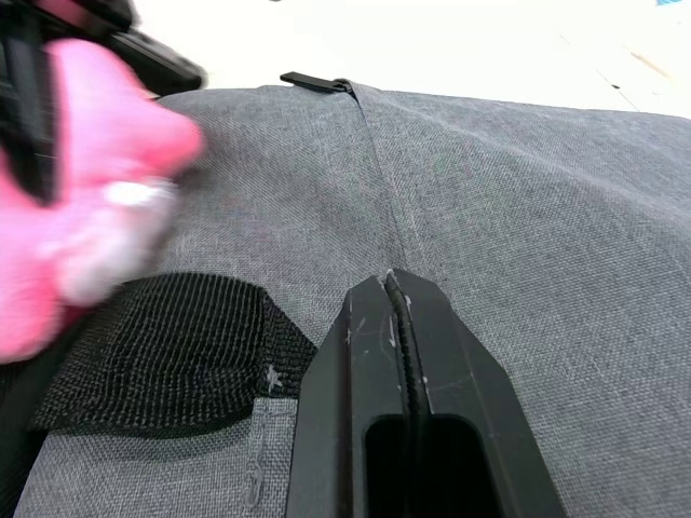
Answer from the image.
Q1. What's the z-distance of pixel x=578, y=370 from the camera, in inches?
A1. 3.3

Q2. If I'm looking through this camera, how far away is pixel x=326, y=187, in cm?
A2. 11.9

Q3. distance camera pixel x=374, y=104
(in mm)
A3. 136

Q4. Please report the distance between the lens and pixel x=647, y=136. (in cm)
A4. 14.8

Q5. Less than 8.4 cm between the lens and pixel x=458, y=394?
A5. yep

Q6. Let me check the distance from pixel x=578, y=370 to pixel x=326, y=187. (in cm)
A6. 7.5

